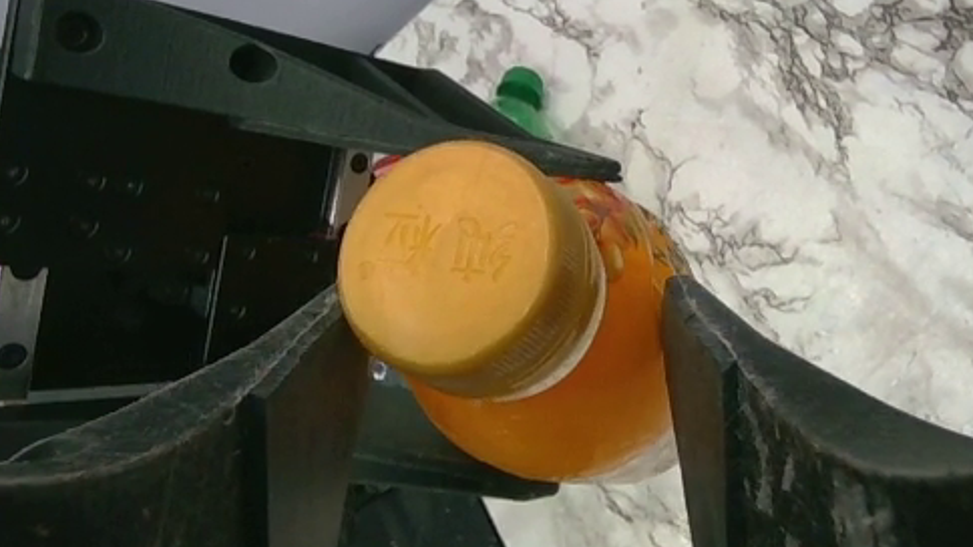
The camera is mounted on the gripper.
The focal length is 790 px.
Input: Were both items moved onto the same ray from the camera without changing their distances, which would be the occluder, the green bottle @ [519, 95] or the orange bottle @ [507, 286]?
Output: the orange bottle
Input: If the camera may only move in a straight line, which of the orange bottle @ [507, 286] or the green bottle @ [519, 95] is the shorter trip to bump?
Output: the orange bottle
